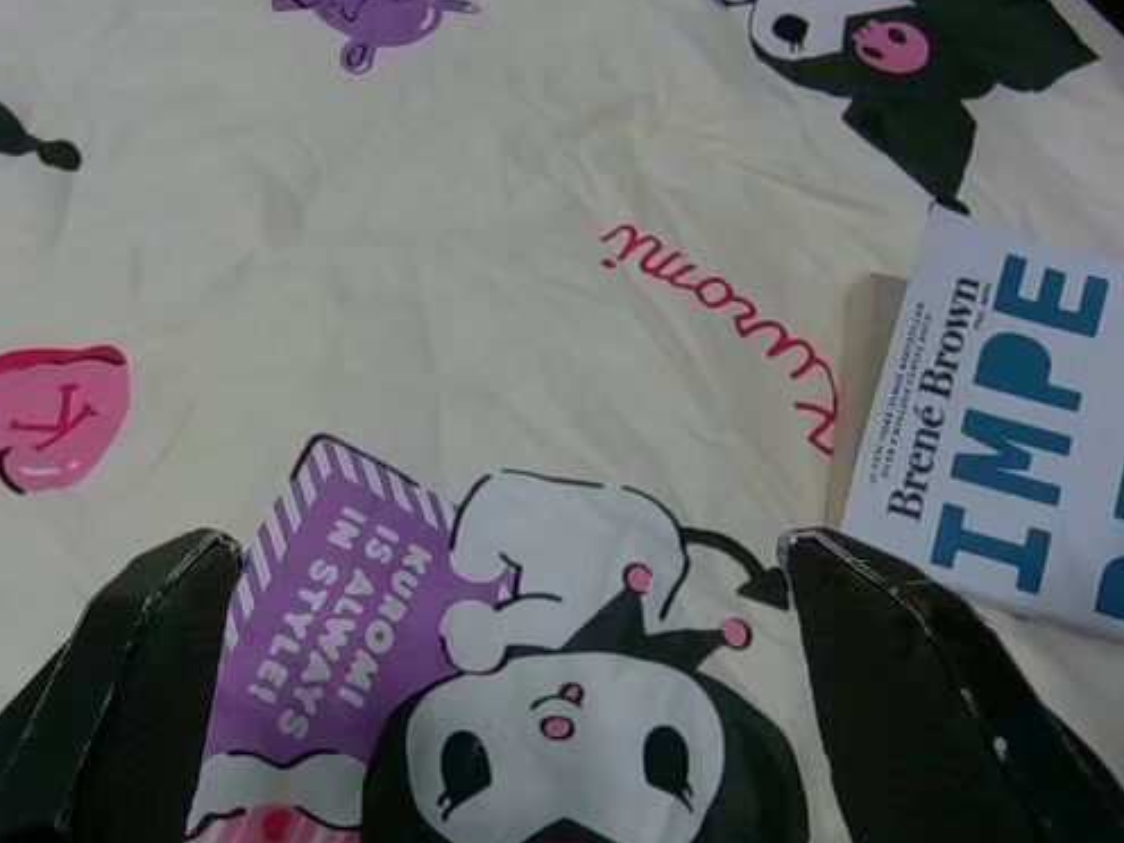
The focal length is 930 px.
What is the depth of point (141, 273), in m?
0.390
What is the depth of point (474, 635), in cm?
32.3
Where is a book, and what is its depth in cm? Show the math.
Pixel: (1007, 458)
Endpoints: (993, 601), (1083, 254)
Size in pixels = sqrt((1083 - 993)^2 + (601 - 254)^2) = 358 px
True size ≈ 14.6 cm
Distance = focal length * true size / size in pixels = 930 * 14.6 / 358 = 37.9 cm
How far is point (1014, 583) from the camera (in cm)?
35.7
